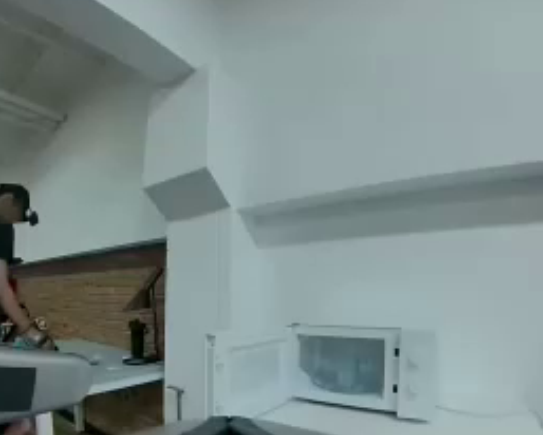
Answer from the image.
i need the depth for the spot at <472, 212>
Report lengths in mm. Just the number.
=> 1038
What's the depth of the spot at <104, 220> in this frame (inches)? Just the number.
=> 75.9
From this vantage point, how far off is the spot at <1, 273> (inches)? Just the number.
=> 48.1
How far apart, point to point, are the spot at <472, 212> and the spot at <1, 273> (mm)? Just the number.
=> 2034
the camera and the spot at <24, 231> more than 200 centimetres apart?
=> yes
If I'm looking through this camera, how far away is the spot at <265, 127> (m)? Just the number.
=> 1.354
